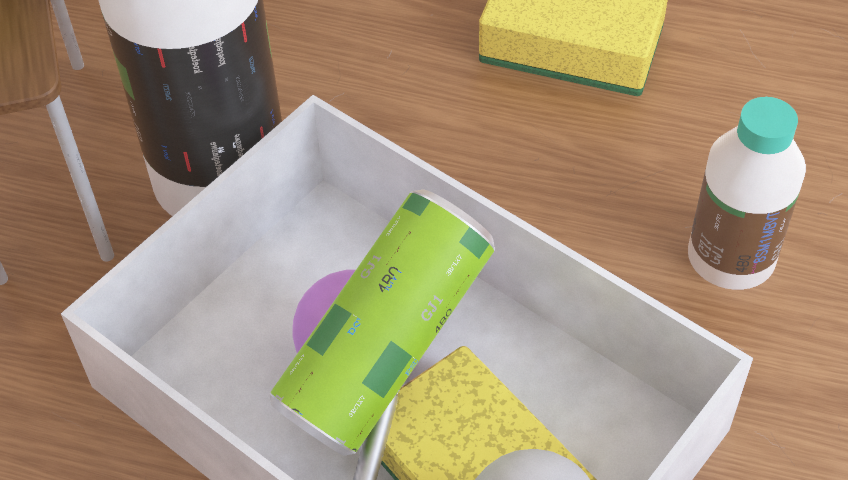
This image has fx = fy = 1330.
Please tell me whether the can @ column 382, row 321 or the spot at column 191, row 257 is farther from the camera.

The spot at column 191, row 257

Give me the range from the camera to the bottle @ column 747, row 197. A rough figure will do.

29 inches

Please tell me the depth of the spot at column 147, row 307 as seen from the camera. A rough figure will do.

30 inches

distance camera the spot at column 662, row 354
A rough figure will do.

28 inches

I'm wondering how far the can @ column 382, row 321 is from the spot at column 662, row 354. A rough figure will do.

7 inches

